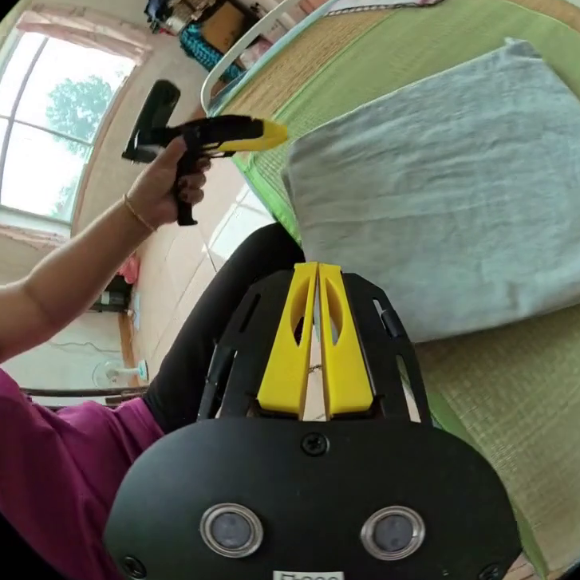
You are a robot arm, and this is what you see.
Question: Is pixel (352, 101) located more distant from the camera compared to pixel (210, 267)? Yes or no?
Answer: No

Question: Camera-wise, pixel (146, 366) or pixel (185, 299), which is closer?
Answer: Pixel (185, 299)

Question: Compute the depth of pixel (139, 297) in camera coordinates. [feet]
Answer: 9.2ft

Question: What's the distance from my viewpoint to pixel (167, 395) in feet?
Answer: 1.1ft

Question: Say how far pixel (352, 101) is from pixel (167, 395). [feet]
Answer: 1.9ft

Question: What's the as-the-crow-flies distance from pixel (185, 299) to pixel (392, 428) in feet?
Answer: 6.8ft

